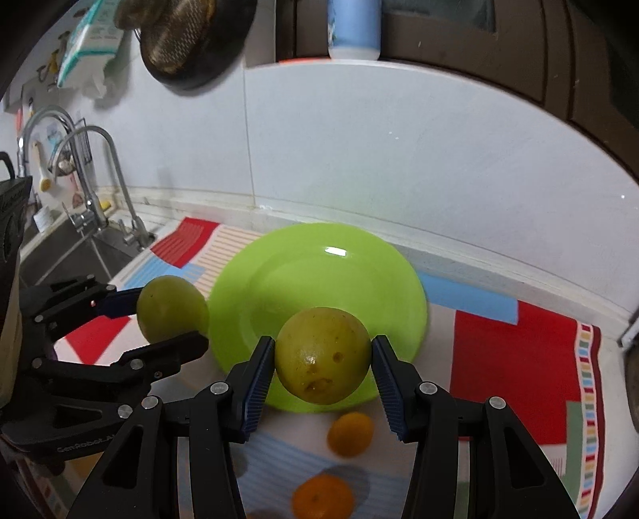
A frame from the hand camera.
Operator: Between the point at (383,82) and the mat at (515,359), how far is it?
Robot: 32.9 cm.
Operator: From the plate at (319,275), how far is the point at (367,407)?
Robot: 15.4 cm.
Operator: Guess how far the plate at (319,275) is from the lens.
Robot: 28.3 cm.
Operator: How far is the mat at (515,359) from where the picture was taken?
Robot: 20.2 cm.
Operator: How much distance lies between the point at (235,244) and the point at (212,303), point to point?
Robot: 12.7 cm.
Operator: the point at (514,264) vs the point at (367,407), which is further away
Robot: The point at (514,264).
